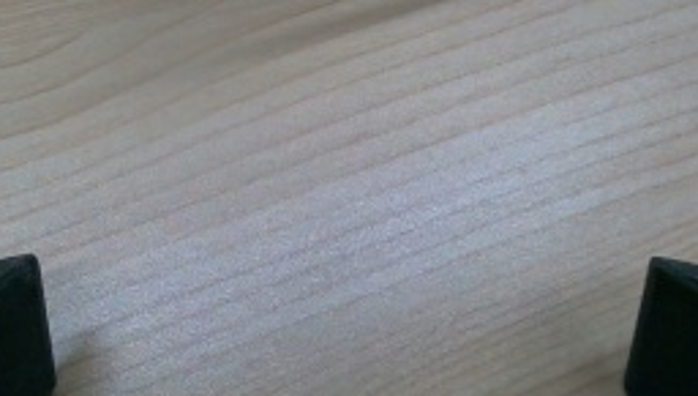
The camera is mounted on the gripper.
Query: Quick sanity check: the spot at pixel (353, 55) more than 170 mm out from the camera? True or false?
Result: false
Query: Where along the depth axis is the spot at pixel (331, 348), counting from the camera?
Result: roughly 9.8 cm
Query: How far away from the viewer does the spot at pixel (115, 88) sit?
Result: roughly 12.1 cm
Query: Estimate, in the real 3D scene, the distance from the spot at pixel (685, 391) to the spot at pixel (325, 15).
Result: roughly 10.0 cm
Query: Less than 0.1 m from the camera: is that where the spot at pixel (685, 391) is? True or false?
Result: true
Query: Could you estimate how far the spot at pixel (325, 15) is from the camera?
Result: roughly 13.7 cm
